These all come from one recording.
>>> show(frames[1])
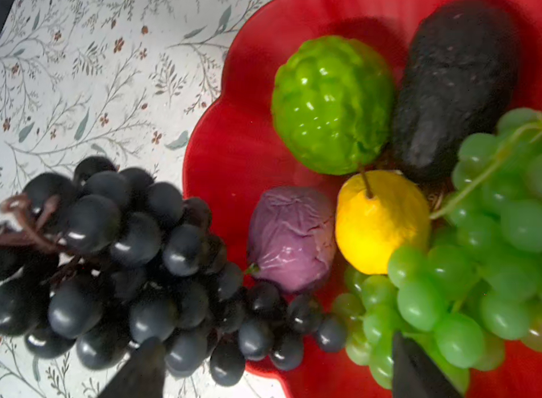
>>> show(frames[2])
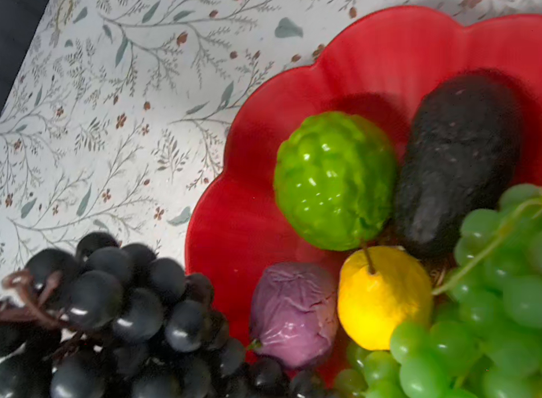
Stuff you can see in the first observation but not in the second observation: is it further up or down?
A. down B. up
A.

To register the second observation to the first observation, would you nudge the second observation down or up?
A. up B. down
A.

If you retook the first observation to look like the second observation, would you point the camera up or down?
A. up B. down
A.

